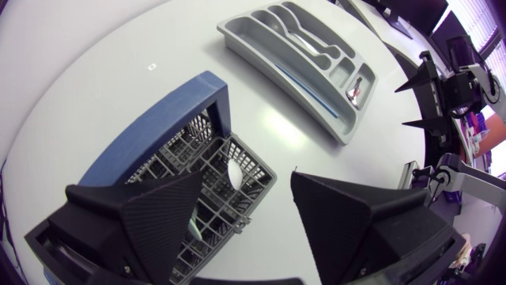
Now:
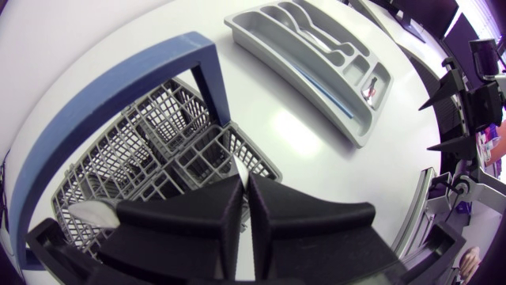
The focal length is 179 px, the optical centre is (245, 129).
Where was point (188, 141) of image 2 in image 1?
[196, 152]
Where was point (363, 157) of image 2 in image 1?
[347, 154]
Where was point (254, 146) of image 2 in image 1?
[252, 153]
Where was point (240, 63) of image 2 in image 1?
[232, 68]
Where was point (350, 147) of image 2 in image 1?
[336, 145]
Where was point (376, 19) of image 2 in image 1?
[363, 16]
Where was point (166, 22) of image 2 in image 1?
[157, 26]
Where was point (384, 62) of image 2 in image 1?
[369, 62]
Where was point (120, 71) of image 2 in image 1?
[158, 109]
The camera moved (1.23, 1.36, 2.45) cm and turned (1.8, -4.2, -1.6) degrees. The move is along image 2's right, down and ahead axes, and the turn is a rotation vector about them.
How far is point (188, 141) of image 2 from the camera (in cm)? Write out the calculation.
Match in image 1: (196, 152)
Lens distortion: small
With the camera's turn undone = (196, 152) rotated by (-1.8, 4.2, 1.6) degrees = (209, 156)
Disparity in x = 209 - 188 = 21 px
Pixels from centre = 209 - 245 = -36 px
Depth = (focal length * move right - pixels from centre * move ahead) / disparity = (179 * 1.23 - (-36) * 2.45) / 21 = (220.17 - (-88.2)) / 21 = 308.37 / 21 = 14.7 cm
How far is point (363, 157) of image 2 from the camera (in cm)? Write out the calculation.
Match in image 1: (347, 154)
Lens distortion: too large to triangulate
Depth ~ 27.8 cm
